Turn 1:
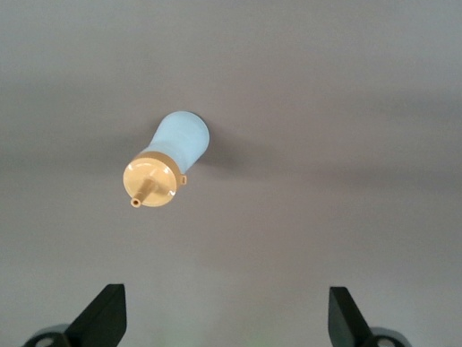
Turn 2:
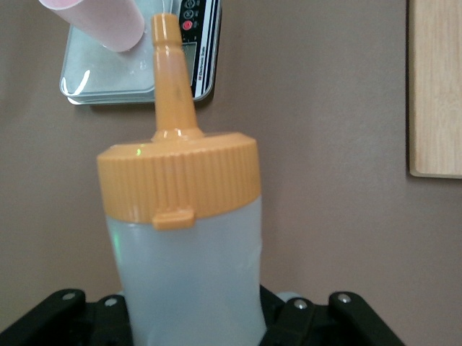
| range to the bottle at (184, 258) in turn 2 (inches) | 3.0 |
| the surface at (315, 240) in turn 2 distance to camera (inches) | 10.8 |
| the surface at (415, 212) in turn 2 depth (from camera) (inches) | 10.0 |
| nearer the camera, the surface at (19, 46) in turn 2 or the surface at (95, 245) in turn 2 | surface at (95, 245) in turn 2 |
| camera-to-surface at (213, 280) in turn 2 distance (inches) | 3.2 |
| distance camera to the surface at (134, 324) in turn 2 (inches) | 3.6 |
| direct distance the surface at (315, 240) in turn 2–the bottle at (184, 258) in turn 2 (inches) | 8.8 |
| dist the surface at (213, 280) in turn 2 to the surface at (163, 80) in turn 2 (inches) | 2.5 |
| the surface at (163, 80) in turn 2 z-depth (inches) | 3.4 |
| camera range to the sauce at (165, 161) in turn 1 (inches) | 13.3 |
